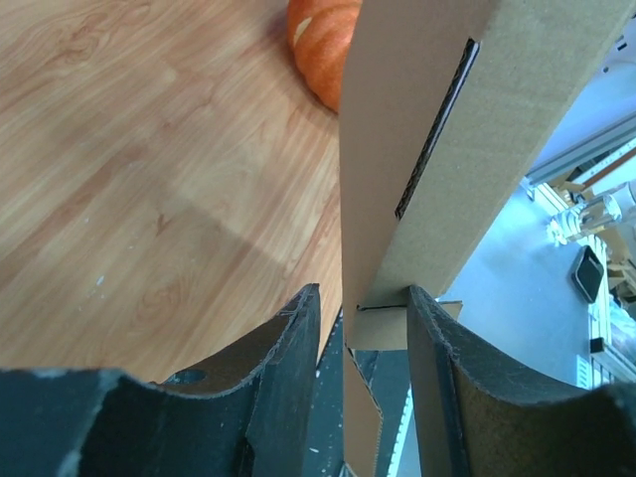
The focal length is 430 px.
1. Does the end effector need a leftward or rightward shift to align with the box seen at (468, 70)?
The box seen at (468, 70)? right.
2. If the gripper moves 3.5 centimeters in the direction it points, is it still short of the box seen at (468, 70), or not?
Nope.
